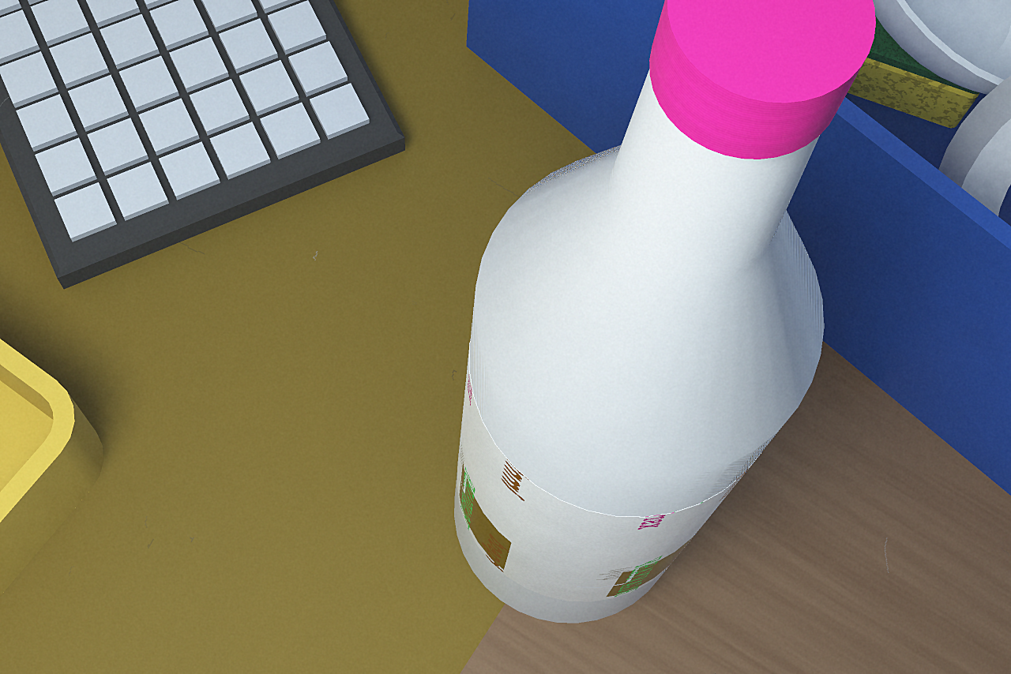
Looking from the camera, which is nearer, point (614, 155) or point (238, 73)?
point (614, 155)

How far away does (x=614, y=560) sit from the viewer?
0.38 m

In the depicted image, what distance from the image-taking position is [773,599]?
483mm

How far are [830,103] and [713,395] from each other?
89 mm

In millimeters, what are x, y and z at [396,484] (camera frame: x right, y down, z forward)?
(-36, 50, 490)

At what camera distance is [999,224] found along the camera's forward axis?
401 mm

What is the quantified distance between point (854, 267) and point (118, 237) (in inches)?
9.72

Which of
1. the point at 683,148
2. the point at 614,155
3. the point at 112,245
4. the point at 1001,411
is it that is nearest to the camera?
the point at 683,148

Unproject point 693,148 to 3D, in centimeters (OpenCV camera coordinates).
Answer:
(2.9, -2.9, 22.2)

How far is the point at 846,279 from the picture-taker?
47.3 centimetres

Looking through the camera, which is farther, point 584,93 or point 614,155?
point 584,93

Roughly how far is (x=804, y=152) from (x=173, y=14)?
35.6 centimetres

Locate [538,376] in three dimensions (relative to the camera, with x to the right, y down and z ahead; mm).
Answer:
(7, 8, 295)

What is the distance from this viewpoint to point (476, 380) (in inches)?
13.03

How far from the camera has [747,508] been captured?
1.617ft

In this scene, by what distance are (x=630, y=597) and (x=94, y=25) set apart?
280 mm

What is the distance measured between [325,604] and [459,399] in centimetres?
8.3

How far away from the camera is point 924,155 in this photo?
541 mm

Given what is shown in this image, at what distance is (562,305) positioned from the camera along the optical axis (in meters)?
0.28

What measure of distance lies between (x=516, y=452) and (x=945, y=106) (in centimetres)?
28.1

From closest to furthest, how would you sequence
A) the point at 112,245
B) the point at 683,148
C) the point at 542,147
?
the point at 683,148 < the point at 112,245 < the point at 542,147

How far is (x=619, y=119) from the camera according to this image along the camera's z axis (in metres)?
0.51

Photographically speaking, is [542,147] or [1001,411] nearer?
[1001,411]
